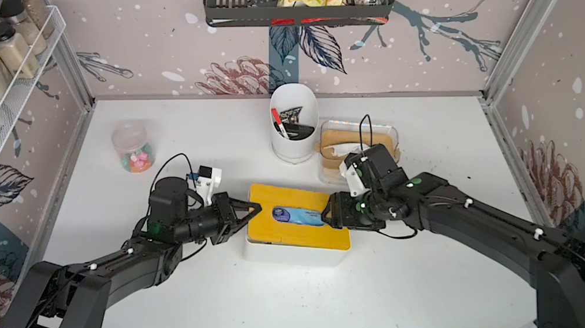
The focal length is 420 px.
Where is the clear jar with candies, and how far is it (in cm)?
(135, 144), 100.6 cm
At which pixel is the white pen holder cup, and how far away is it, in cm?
(293, 107), 105.4 cm
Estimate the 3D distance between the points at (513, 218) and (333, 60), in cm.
75.8
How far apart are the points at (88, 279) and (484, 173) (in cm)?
94.6
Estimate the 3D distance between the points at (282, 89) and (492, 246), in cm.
60.0
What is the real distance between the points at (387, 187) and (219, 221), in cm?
30.4
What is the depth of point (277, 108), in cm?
103.4
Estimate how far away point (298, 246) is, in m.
0.841
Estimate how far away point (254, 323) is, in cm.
83.9
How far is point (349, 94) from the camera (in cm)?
126.8
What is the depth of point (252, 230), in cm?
83.0
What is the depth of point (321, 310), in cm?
85.3
